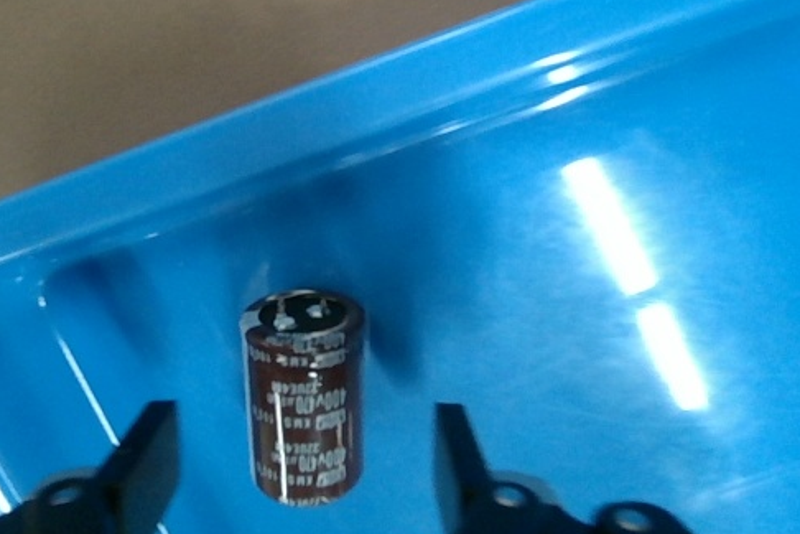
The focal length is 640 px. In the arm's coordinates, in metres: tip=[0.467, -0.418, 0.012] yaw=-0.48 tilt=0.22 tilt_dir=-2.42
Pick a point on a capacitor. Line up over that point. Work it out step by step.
Capacitor: pixel (302, 399)
Going straight down, the gripper lands at: (304, 454)
Gap right in the picture ≈ 0.002 m
Gap up in the picture ≈ 0.025 m
Picture right, in the arm's axes = (cos(yaw), sin(yaw)) = (cos(-0.48), sin(-0.48)) = (0.887, -0.462)
Picture up, in the arm's axes = (-sin(yaw), cos(yaw)) = (0.462, 0.887)
Move = gap right × picture right + gap up × picture up = 0.002 × (0.887, -0.462) + 0.025 × (0.462, 0.887) = (0.013, 0.021) m
Goal = tip + move = (0.467, -0.418) + (0.013, 0.021) = (0.480, -0.397) m
Distance to move = √(0.013² + 0.021²) = 0.025 m
Lined up already (within 0.02 m)? 0.025 ≥ 0.02, so no
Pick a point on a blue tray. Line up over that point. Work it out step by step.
Blue tray: pixel (667, 223)
Going straight down, the gripper lands at: (304, 454)
Gap right in the picture ≈ 0.088 m
Gap up in the picture ≈ 0.060 m
Picture right, in the arm's axes = (cos(yaw), sin(yaw)) = (cos(-0.48), sin(-0.48)) = (0.887, -0.462)
Picture up, in the arm's axes = (-sin(yaw), cos(yaw)) = (0.462, 0.887)
Move = gap right × picture right + gap up × picture up = 0.088 × (0.887, -0.462) + 0.060 × (0.462, 0.887) = (0.106, 0.013) m
Goal = tip + move = (0.467, -0.418) + (0.106, 0.013) = (0.573, -0.405) m
Distance to move = √(0.106² + 0.013²) = 0.107 m
Lined up already (within 0.02 m)? 0.107 ≥ 0.02, so no
